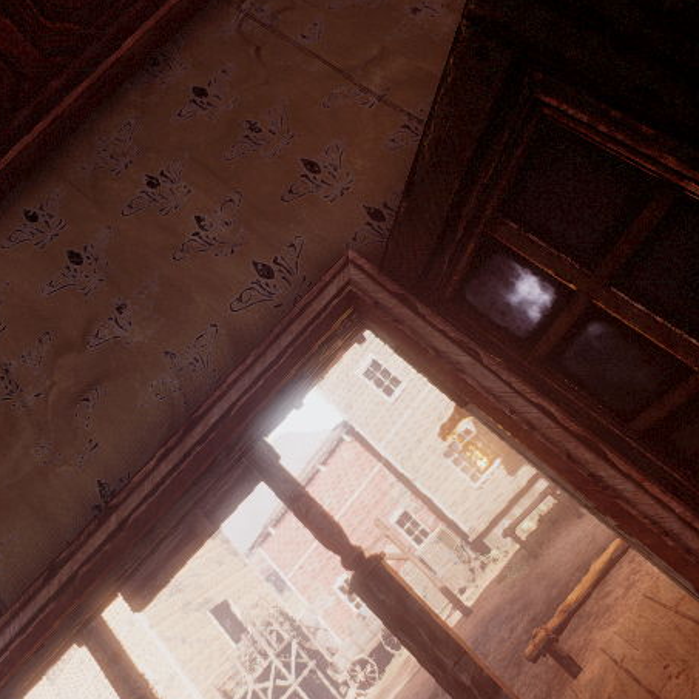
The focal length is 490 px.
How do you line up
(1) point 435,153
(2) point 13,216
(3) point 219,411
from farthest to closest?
(2) point 13,216, (3) point 219,411, (1) point 435,153

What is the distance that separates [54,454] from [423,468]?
1585cm

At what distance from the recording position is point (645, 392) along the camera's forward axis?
1464 millimetres

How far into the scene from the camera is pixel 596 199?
1.65m

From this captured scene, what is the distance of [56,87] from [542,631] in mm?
6304

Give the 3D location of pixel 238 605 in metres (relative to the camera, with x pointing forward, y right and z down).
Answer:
(26.60, -6.04, 13.80)

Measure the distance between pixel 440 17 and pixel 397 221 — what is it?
1109mm

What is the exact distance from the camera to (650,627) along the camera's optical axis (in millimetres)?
3503

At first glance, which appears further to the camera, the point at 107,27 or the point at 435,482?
the point at 435,482

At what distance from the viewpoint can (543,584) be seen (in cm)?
1012

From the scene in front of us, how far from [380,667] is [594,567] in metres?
16.6

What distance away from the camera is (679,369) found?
1467 millimetres

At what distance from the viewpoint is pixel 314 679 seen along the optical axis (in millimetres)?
25786

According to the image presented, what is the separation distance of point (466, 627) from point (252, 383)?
13.6 meters

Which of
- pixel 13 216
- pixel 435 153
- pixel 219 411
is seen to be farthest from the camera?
pixel 13 216

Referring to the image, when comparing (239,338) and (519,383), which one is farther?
(239,338)

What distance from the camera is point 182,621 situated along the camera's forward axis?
935 inches

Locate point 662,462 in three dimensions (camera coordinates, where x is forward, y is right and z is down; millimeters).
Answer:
(1299, 797, 287)

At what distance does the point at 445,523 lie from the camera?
18.8 m

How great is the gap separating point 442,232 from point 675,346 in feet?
2.03

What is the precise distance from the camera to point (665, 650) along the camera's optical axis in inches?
125

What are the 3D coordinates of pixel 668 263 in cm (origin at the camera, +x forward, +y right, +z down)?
(156, 98, -27)
